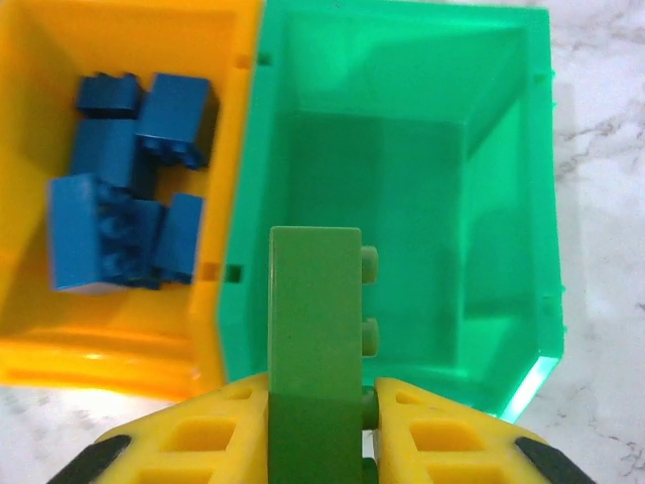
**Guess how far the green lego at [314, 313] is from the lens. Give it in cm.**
Looks like 8.1 centimetres.

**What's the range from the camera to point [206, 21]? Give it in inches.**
Roughly 7.0 inches.

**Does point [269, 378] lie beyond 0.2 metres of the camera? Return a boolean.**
false

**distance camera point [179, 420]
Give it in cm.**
It's roughly 7.0 centimetres from the lens.

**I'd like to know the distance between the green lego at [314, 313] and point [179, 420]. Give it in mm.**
31 millimetres or so.

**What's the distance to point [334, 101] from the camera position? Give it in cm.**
22.7 centimetres, roughly.

